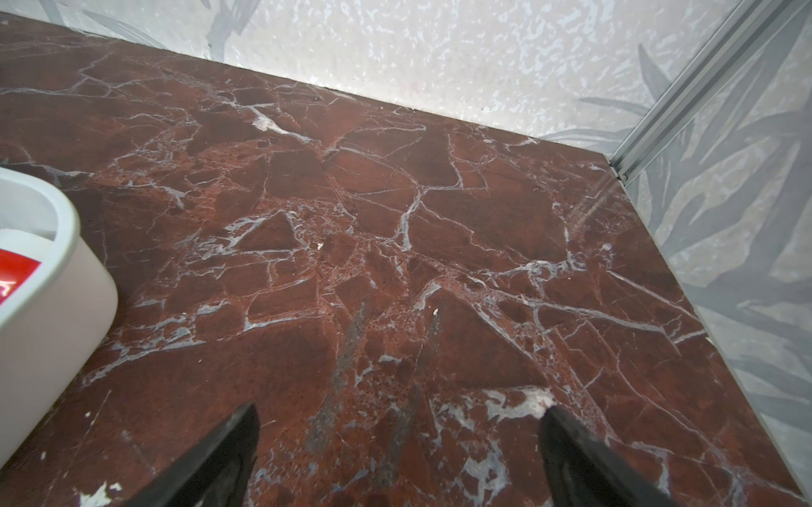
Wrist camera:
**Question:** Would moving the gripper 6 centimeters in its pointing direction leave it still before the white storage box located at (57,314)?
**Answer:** no

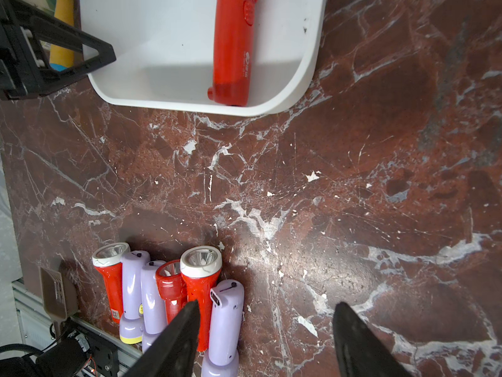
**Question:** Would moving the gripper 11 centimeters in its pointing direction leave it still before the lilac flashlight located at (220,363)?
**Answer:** no

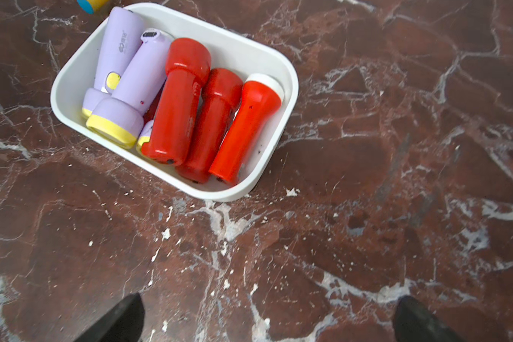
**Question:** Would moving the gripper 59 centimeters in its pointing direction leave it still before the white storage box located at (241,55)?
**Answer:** no

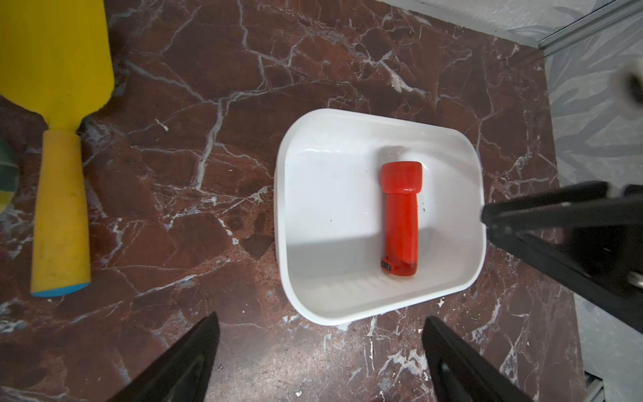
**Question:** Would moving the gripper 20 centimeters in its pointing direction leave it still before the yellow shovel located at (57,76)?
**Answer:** no

